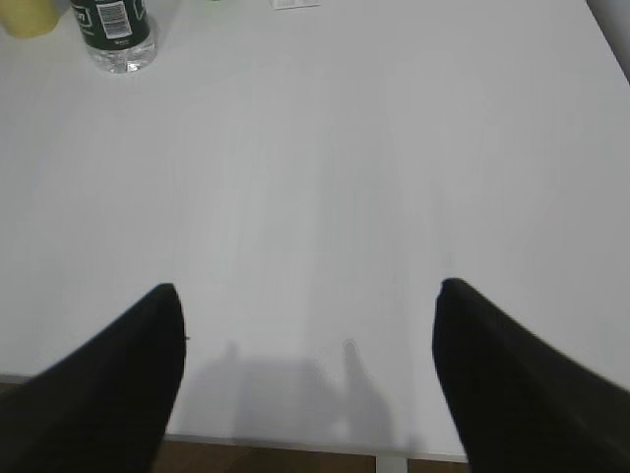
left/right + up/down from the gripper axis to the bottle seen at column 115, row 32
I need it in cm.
Shift 15.2 centimeters left and 4.8 centimeters up.
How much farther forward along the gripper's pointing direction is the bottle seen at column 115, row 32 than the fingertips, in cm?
Roughly 32.3 centimeters.
